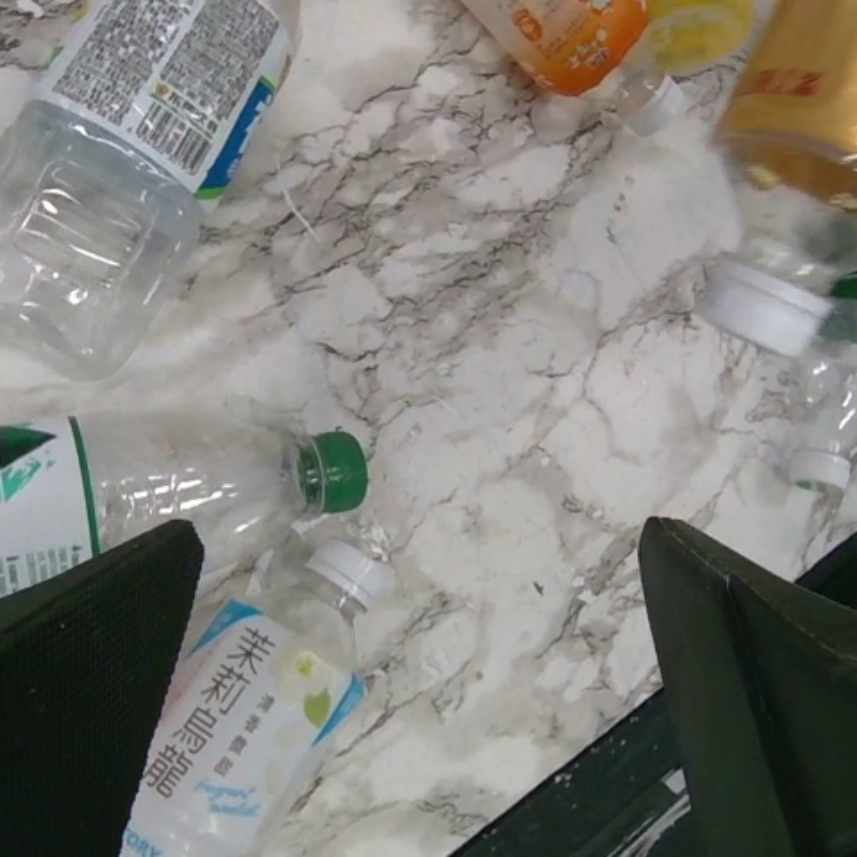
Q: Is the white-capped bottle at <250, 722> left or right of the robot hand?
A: left
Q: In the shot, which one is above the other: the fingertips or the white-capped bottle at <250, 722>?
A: the fingertips
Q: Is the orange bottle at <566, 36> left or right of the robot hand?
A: right
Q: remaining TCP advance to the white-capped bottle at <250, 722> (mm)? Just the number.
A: 12
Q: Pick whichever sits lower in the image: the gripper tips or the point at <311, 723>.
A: the point at <311, 723>
